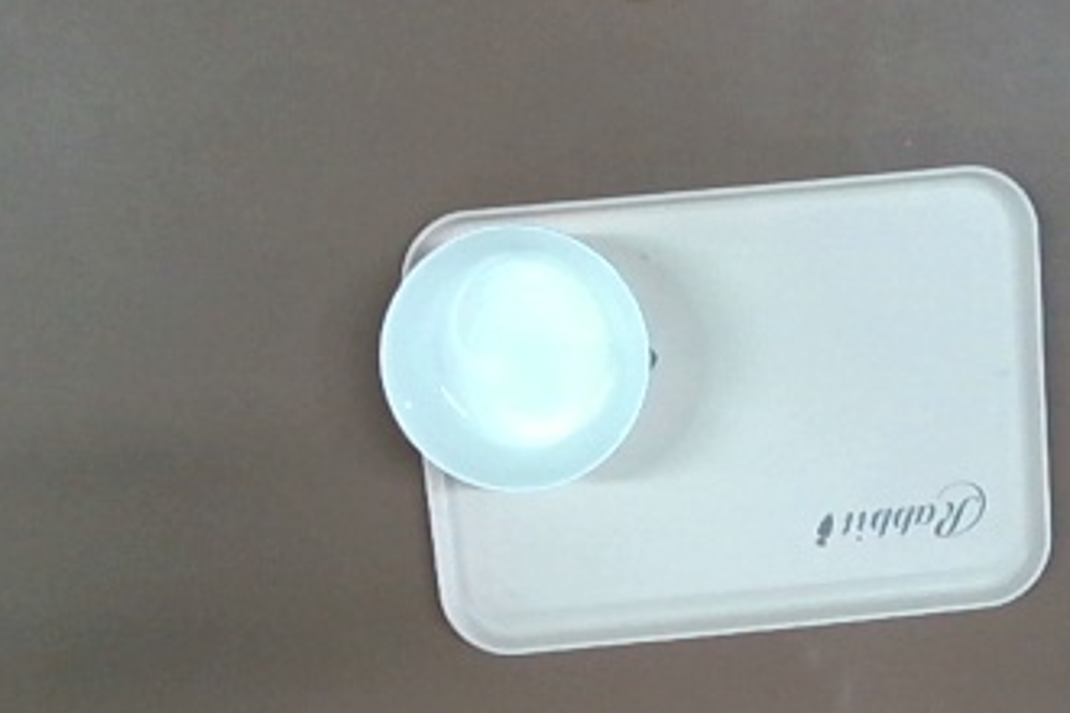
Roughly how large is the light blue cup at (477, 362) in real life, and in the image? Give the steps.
Physical size ≈ 11.8 cm
Opposite edges: (385, 374), (645, 342)
Apparent size = √((645 − 385)² + (374 − 342)²) = 262 px
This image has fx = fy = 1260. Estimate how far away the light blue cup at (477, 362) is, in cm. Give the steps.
Depth = focal length × physical size ÷ apparent size = 1260 × 11.8 ÷ 262 = 56.7 cm
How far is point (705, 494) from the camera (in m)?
0.624
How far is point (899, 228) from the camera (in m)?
0.607
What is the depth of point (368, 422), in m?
0.612
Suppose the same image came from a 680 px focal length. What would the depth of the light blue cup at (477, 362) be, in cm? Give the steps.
Depth = focal length × physical size ÷ apparent size = 680 × 11.8 ÷ 262 = 30.6 cm
